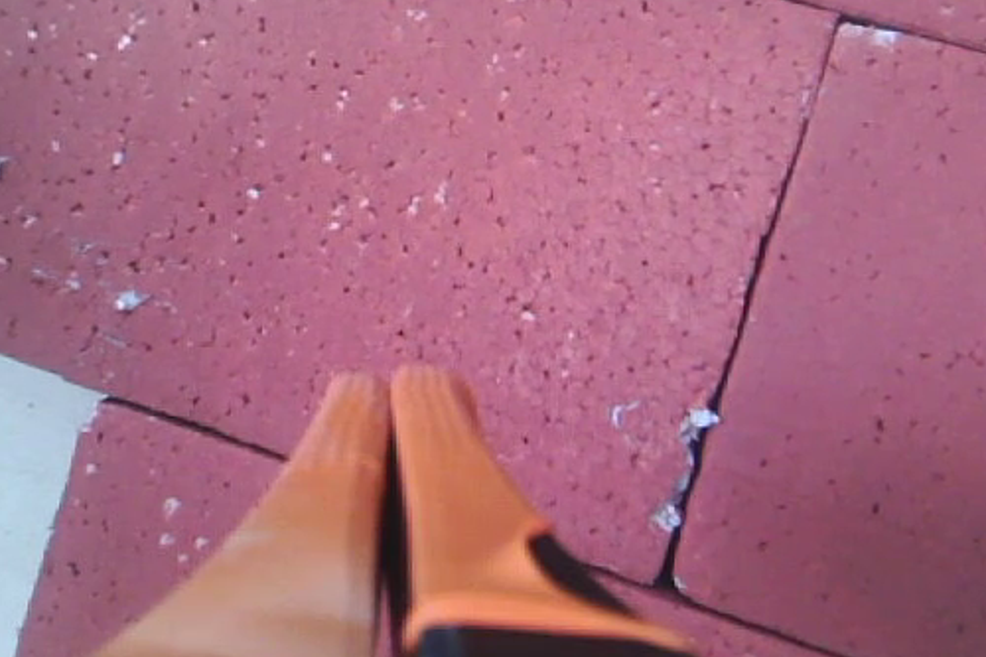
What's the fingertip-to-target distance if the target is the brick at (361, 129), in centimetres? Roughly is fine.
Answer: Approximately 10 cm
